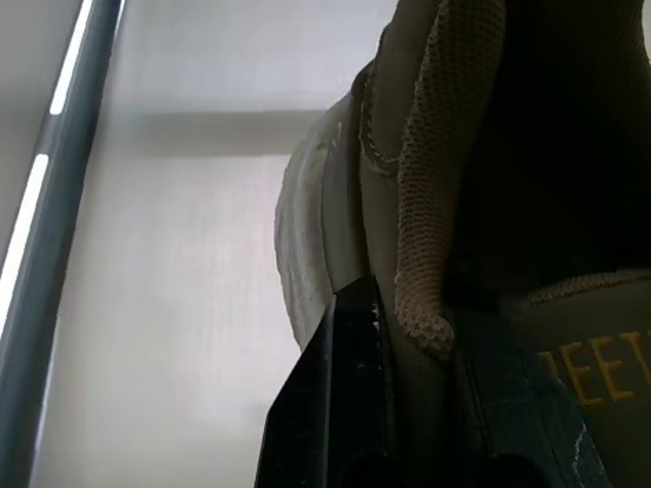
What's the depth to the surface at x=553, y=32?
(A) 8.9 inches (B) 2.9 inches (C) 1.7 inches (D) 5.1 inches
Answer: B
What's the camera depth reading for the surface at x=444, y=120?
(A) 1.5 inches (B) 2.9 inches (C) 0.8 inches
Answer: B
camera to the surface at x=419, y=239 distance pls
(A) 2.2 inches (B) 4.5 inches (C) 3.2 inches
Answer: C
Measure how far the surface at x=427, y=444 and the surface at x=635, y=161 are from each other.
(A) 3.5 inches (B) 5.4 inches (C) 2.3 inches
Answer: C
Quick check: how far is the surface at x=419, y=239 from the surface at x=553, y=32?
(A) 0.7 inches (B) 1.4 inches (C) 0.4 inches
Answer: B
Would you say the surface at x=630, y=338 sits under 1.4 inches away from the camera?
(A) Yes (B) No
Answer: B
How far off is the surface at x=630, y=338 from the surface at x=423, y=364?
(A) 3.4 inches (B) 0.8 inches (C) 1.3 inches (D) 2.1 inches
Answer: C
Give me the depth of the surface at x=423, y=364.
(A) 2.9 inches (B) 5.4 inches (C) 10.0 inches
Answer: A
